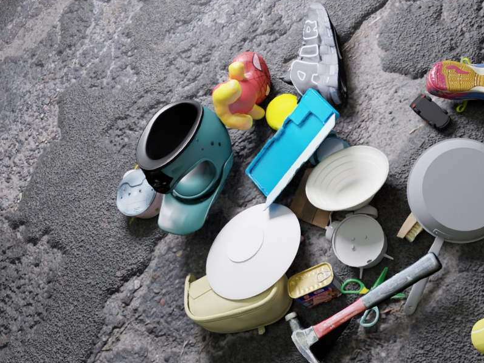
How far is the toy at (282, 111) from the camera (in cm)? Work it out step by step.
Opposite edges: (294, 95), (270, 127)
Physical size ≈ 9.3 cm
Size in the image = √((294 − 270)² + (127 − 95)²) = 40 px
Focal length ≈ 560 px
Distance = focal length × physical size / size in the image = 560 × 9.3 / 40 = 130.2 cm
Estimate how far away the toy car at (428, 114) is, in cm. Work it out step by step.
Opposite edges: (415, 98), (447, 126)
Physical size ≈ 8.9 cm
Size in the image = √((447 − 415)² + (126 − 98)²) = 43 px
Distance = focal length × physical size / size in the image = 560 × 8.9 / 43 = 115.9 cm
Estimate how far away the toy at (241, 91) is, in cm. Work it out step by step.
Opposite edges: (243, 52), (243, 130)
Physical size ≈ 17.8 cm
Size in the image = 130 − 52 = 78 px
Distance = focal length × physical size / size in the image = 560 × 17.8 / 78 = 127.8 cm
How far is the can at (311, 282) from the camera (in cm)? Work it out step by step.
Opposite edges: (290, 296), (337, 276)
Physical size ≈ 10.3 cm
Size in the image = √((337 − 290)² + (296 − 276)²) = 51 px
Distance = focal length × physical size / size in the image = 560 × 10.3 / 51 = 113.1 cm
